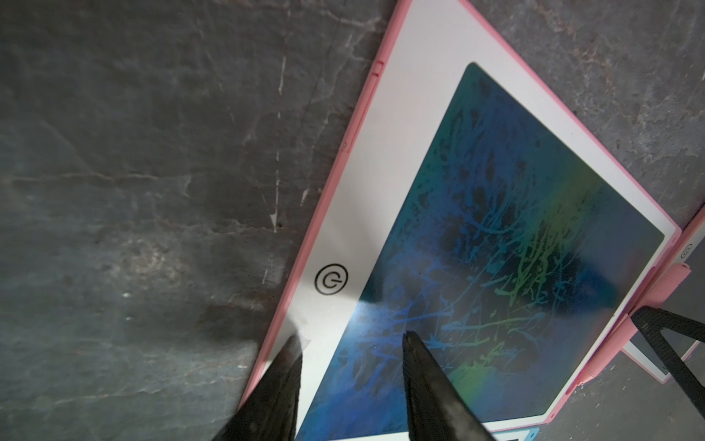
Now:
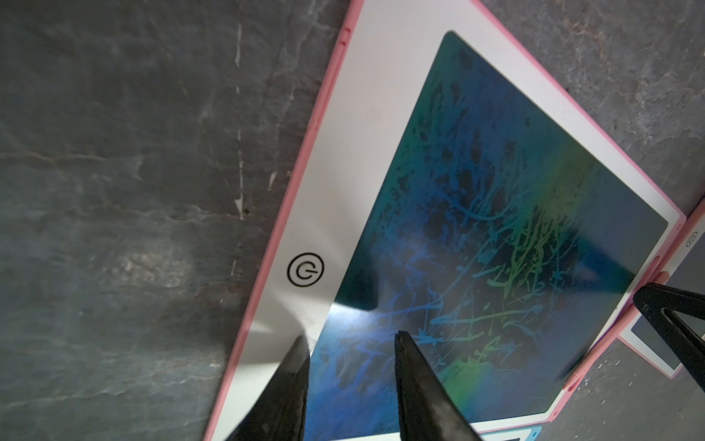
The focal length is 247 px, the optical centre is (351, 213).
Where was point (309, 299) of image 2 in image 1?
[332, 306]
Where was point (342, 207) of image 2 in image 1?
[366, 221]
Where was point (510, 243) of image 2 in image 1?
[517, 255]
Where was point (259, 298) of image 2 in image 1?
[286, 305]
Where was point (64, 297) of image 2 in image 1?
[113, 303]
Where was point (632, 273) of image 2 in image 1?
[630, 283]
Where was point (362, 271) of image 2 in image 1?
[381, 281]
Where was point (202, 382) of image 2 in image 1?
[230, 382]
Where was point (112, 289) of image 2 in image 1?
[156, 296]
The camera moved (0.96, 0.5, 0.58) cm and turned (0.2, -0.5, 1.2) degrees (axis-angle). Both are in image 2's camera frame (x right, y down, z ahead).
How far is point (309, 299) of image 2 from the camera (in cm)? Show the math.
In image 1: (332, 306)
Lens distortion: small
With the camera's turn undone = (332, 306) rotated by (-0.2, 0.5, -1.2) degrees = (336, 307)
Shift in x = 336 − 309 = 27 px
Pixels from centre = 336 − 351 = -15 px
Depth = (focal length × move right − pixels from centre × move ahead) / shift = (247 × 0.96 − (-15) × 0.58) / 27 = (237.12 − (-8.7)) / 27 = 245.82 / 27 = 9.1 cm
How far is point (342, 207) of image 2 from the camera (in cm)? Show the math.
In image 1: (366, 221)
Lens distortion: small
With the camera's turn undone = (366, 221) rotated by (-0.2, 0.5, -1.2) degrees = (368, 222)
Shift in x = 368 − 342 = 26 px
Pixels from centre = 368 − 351 = 17 px
Depth = (focal length × move right − pixels from centre × move ahead) / shift = (247 × 0.96 − 17 × 0.58) / 26 = (237.12 − 9.86) / 26 = 227.26 / 26 = 8.7 cm
